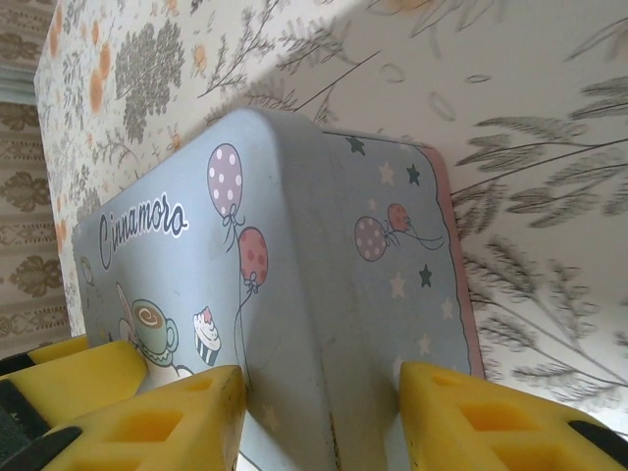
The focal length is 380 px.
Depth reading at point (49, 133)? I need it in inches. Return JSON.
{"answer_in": 21.5}
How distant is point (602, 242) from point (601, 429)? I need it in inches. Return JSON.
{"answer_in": 2.3}
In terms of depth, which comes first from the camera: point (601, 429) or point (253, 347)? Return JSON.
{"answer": "point (601, 429)"}
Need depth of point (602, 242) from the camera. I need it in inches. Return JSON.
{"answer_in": 4.0}
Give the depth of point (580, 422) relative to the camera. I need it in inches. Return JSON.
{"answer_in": 2.5}
